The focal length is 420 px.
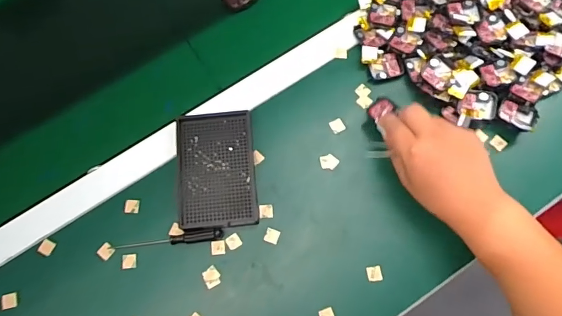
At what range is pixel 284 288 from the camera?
482 mm

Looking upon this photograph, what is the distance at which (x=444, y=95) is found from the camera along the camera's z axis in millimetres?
514

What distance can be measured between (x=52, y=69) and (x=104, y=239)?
2.346 feet

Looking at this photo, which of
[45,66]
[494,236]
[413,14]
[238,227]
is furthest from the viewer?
[45,66]

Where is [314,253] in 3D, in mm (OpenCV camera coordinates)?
(39, 111, 489)

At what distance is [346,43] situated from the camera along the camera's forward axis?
1.843 ft

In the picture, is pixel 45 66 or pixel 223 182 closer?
pixel 223 182

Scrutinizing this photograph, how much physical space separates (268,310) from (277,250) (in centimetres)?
6.7

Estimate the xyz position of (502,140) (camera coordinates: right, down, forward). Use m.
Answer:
(0.271, -0.022, 0.516)

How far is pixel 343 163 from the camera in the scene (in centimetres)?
51.4

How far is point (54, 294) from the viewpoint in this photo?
48.6cm

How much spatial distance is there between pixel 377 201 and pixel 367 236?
0.043 m

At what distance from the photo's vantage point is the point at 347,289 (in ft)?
1.558

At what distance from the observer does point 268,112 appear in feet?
1.748

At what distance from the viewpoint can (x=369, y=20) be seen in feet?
1.795

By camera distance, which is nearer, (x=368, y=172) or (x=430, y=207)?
(x=430, y=207)

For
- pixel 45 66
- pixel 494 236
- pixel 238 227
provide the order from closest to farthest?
pixel 494 236, pixel 238 227, pixel 45 66

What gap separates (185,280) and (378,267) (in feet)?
0.718

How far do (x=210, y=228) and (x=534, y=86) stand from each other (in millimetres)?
425

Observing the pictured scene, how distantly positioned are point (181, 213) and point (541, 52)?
1.568 ft

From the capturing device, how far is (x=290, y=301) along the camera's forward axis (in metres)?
0.476

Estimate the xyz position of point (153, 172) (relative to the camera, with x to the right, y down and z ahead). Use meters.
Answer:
(-0.157, 0.017, 0.518)
